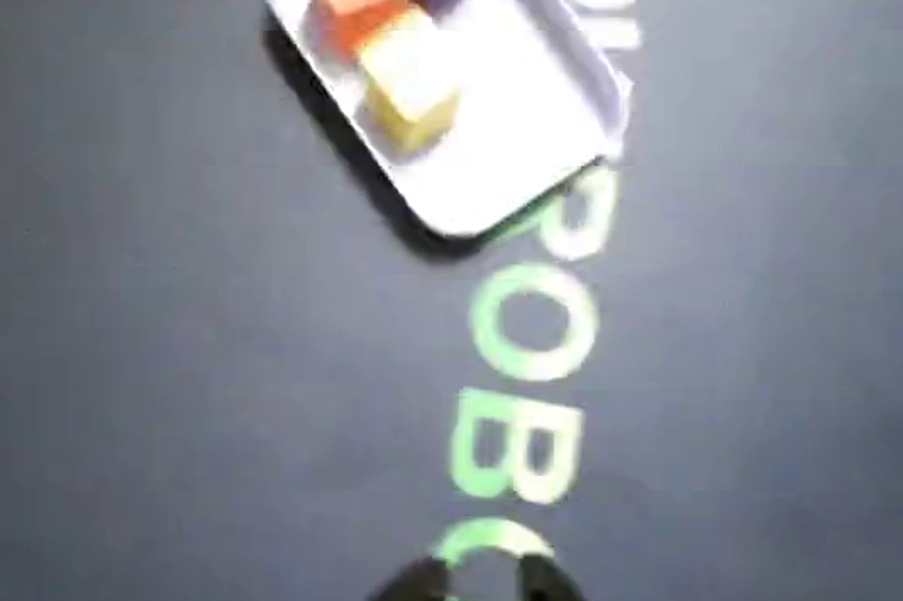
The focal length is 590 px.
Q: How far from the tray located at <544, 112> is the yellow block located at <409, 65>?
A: 2.0 in
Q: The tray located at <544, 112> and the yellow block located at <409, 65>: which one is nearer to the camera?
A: the yellow block
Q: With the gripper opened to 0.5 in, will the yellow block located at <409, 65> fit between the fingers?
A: no
